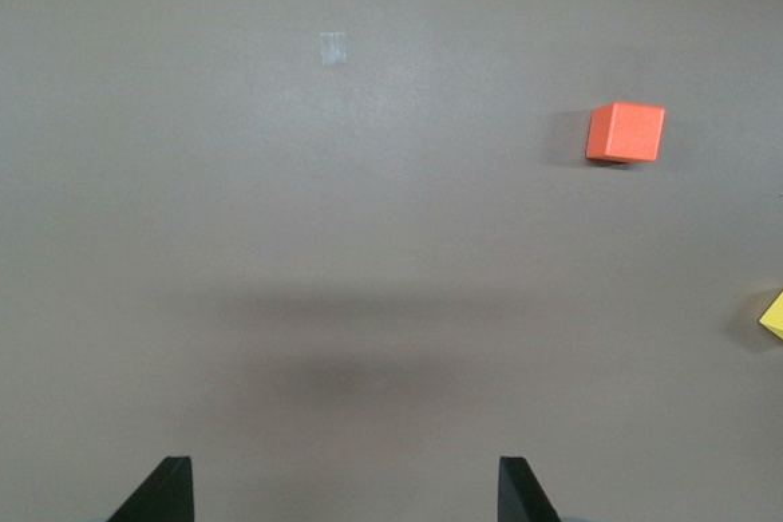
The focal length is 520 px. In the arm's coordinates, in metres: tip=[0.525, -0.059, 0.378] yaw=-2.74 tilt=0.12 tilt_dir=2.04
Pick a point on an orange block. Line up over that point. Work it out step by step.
Orange block: pixel (624, 129)
Where the gripper would land: (367, 258)
Error right in the picture ≈ 0.242 m
Error up in the picture ≈ 0.123 m
Picture right, in the arm's axes = (cos(yaw), sin(yaw)) = (cos(-2.74), sin(-2.74)) = (-0.920, -0.391)
Picture up, in the arm's axes = (-sin(yaw), cos(yaw)) = (0.391, -0.920)
Move = error right * picture right + error up * picture up = 0.242 * (-0.920, -0.391) + 0.123 * (0.391, -0.920) = (-0.175, -0.208) m
Target = tip + move = (0.525, -0.059) + (-0.175, -0.208) = (0.350, -0.267) m
Distance to move = sqrt((-0.175)^2 + (-0.208)^2) = 0.272 m
Already lined up (within 0.02 m)? 0.272 >= 0.02, so no
